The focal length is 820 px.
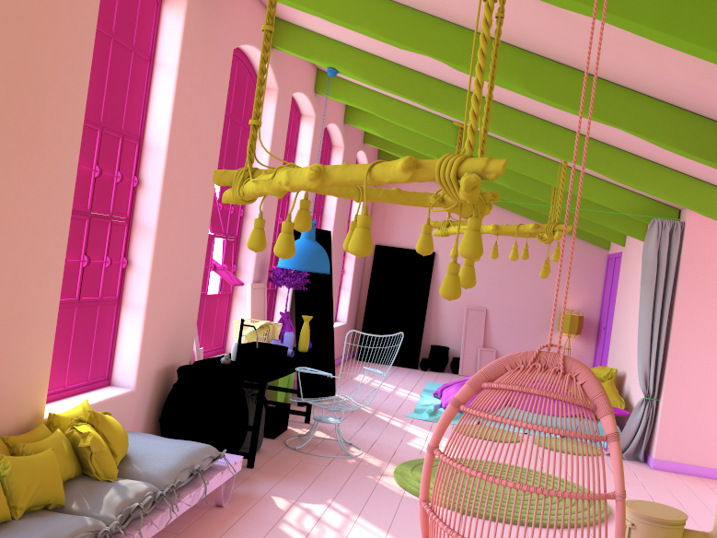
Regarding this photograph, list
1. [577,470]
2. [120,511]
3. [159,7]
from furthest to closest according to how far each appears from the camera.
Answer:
[159,7] > [120,511] > [577,470]

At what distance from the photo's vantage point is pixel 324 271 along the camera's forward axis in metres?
7.88

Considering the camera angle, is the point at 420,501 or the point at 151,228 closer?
the point at 420,501

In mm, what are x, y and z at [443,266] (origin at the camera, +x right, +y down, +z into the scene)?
(1606, -44, 15425)

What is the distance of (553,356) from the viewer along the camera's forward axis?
3239 mm

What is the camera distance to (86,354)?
18.7 feet

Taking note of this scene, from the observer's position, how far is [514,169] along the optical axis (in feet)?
31.6

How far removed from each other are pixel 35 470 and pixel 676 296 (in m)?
7.21

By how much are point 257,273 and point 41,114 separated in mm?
4457

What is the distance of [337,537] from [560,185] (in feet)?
15.5

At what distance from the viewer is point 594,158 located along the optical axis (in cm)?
751

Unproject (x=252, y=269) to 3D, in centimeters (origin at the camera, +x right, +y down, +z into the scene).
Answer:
(-111, 0, 858)

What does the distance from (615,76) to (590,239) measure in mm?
9843

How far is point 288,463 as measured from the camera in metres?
7.24

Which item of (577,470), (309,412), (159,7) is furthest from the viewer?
(309,412)

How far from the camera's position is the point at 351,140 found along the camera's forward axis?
12749 millimetres

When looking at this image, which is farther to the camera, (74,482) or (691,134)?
(691,134)

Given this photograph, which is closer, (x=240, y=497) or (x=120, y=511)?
(x=120, y=511)

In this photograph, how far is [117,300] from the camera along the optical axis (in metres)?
6.01

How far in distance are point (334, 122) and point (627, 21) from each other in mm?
8032

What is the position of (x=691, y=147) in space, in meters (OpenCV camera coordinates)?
(2.25, -0.82, 5.45)

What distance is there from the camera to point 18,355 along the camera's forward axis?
176 inches

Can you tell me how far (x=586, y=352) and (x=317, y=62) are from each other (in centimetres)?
912
